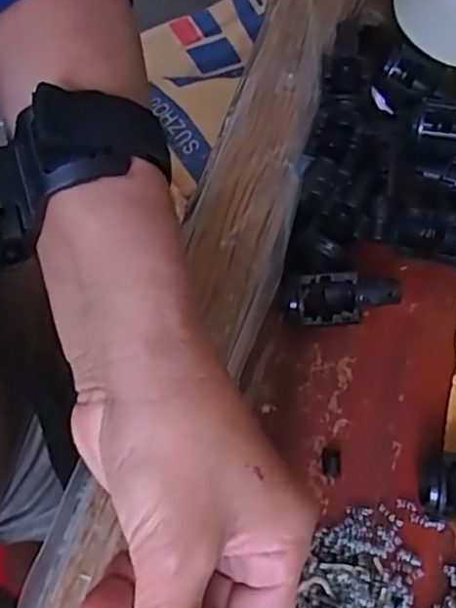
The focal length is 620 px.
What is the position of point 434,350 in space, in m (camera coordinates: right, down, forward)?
(0.099, 0.022, 0.296)

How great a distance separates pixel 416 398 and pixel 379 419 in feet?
0.068

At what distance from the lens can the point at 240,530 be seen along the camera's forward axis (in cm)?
19.1

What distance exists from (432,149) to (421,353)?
102mm

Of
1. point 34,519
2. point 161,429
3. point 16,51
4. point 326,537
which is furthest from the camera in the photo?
point 34,519

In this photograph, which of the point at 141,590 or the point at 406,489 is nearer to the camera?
the point at 141,590

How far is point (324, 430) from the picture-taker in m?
0.280

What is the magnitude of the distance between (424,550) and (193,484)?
0.454 feet

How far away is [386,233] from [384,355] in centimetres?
6.0

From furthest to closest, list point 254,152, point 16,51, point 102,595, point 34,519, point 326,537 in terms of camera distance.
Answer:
1. point 34,519
2. point 254,152
3. point 326,537
4. point 16,51
5. point 102,595

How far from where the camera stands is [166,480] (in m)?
0.176

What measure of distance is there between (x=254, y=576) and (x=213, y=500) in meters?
0.035

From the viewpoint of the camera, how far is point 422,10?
30.7cm

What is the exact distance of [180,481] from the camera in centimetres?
17.6

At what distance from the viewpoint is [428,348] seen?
11.69 inches

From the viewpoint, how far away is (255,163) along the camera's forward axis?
30.2 centimetres

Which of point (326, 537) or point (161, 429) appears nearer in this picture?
point (161, 429)

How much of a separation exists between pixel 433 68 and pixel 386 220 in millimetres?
98

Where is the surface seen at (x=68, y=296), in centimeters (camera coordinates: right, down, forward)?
(-5.2, -0.3, 21.2)

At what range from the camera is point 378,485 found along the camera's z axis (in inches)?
10.84

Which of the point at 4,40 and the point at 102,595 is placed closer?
the point at 102,595

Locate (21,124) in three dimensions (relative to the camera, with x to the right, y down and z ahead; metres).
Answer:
(-0.071, -0.062, 0.216)

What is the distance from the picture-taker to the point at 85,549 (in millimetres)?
245
